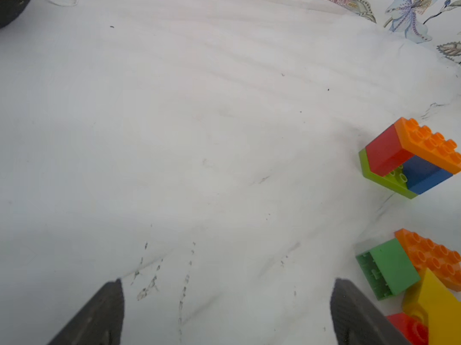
### To get the orange brick at (432, 256) out of the picture by the shortest sideways route, do I slide it left or right?
right

### Which direction, right or left, would the orange brick at (432, 256) travel in this view if relocated to the gripper's other side?
left

